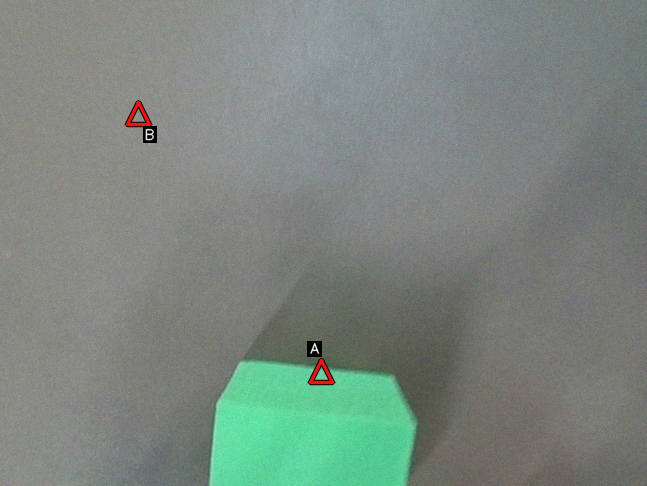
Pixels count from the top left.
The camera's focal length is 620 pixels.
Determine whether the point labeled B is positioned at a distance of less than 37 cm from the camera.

Yes

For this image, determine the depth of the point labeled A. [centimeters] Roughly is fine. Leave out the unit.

24

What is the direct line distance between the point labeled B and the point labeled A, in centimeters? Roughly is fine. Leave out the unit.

12

